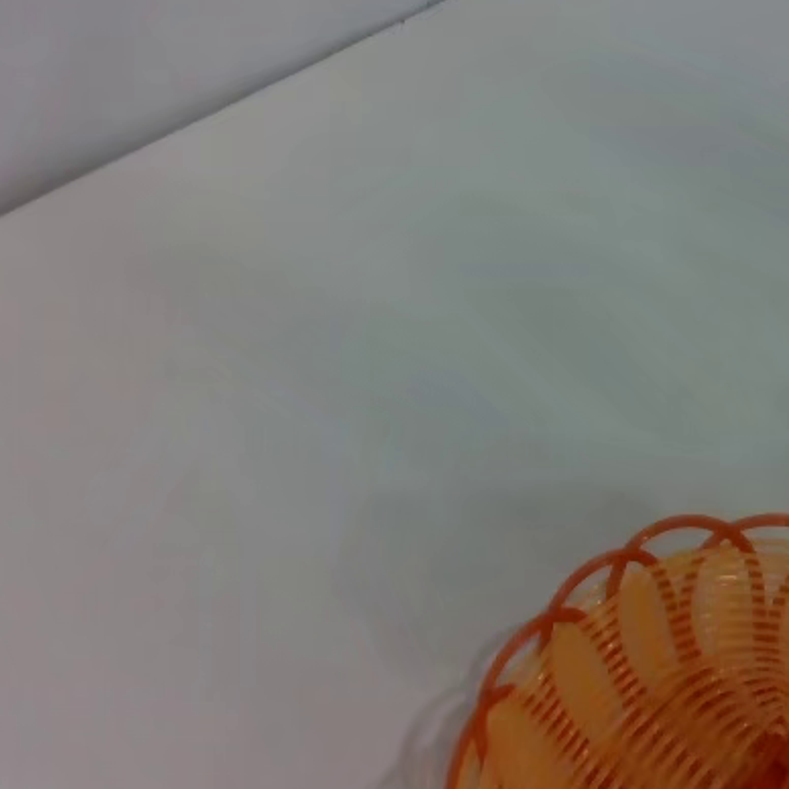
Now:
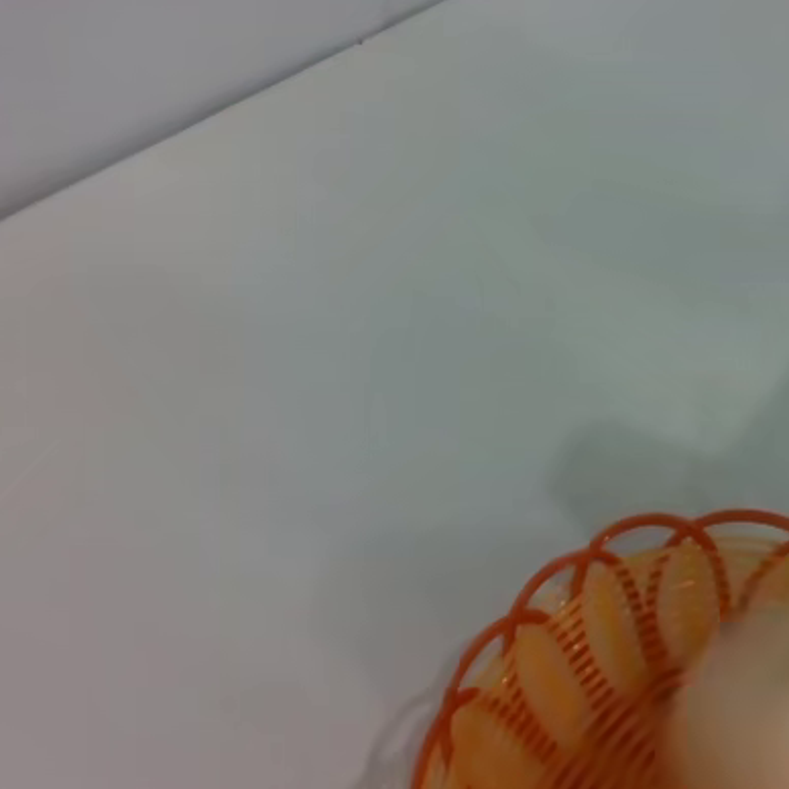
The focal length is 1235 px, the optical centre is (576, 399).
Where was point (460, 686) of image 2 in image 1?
[496, 683]
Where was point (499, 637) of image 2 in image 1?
[536, 634]
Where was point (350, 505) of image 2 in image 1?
[387, 492]
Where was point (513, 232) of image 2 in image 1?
[554, 219]
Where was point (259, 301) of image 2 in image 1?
[300, 283]
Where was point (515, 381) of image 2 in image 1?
[553, 371]
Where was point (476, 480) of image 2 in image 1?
[512, 471]
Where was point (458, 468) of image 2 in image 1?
[494, 458]
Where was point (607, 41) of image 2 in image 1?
[652, 25]
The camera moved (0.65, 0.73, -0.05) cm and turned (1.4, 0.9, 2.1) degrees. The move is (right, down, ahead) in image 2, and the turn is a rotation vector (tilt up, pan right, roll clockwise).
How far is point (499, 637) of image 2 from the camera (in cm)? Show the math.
Same point in image 1: (536, 634)
Lens distortion: small
With the camera's turn undone = (536, 634) rotated by (-1.4, -0.9, -2.1) degrees = (526, 667)
Shift in y = 667 - 637 = 30 px
Pixels from centre = 667 - 399 = 268 px
Depth = (focal length × move down - pixels from centre × move ahead) / shift = (1235 × 0.73 - 268 × (-0.05)) / 30 = (901.55 - (-13.4)) / 30 = 914.95 / 30 = 30.5 cm
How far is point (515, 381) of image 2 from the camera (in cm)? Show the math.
Same point in image 1: (553, 371)
Lens distortion: small
With the camera's turn undone = (553, 371) rotated by (-1.4, -0.9, -2.1) degrees = (533, 402)
Shift in y = 402 - 381 = 21 px
Pixels from centre = 402 - 399 = 3 px
Depth = (focal length × move down - pixels from centre × move ahead) / shift = (1235 × 0.73 - 3 × (-0.05)) / 21 = (901.55 - (-0.15)) / 21 = 901.7 / 21 = 42.9 cm
